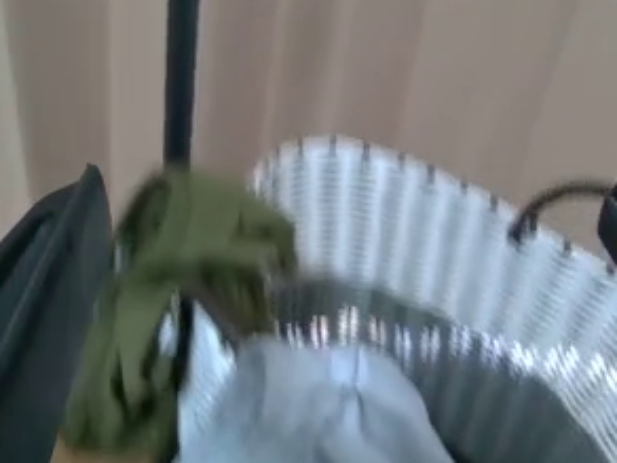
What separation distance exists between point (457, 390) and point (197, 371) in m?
0.381

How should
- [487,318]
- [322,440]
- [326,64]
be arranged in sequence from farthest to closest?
[326,64] → [487,318] → [322,440]

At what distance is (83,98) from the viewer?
84.7 cm

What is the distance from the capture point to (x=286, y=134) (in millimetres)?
920

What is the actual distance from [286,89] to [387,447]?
611 millimetres

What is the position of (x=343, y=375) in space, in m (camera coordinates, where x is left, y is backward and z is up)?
(-0.017, -0.336, -0.071)

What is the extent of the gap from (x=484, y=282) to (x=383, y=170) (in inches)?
5.51

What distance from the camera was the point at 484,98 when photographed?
918mm

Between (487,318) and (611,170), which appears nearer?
(487,318)

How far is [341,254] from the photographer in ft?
2.339

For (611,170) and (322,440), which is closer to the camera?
(322,440)

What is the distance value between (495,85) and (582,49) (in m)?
0.117

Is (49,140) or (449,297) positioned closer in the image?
(449,297)

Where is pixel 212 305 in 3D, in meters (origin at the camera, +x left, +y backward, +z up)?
(0.055, -0.385, -0.042)

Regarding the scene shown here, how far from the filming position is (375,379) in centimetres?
34.4

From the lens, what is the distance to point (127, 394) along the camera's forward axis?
1.538 feet

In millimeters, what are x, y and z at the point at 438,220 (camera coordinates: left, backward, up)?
(-119, -634, 9)

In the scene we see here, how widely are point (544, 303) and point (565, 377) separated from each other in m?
0.068

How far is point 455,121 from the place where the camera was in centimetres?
93.4

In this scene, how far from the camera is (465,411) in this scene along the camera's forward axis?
71.9 cm

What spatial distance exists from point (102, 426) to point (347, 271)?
31.3 cm

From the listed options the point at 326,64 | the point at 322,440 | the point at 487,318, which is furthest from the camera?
the point at 326,64

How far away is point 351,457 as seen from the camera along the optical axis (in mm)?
335
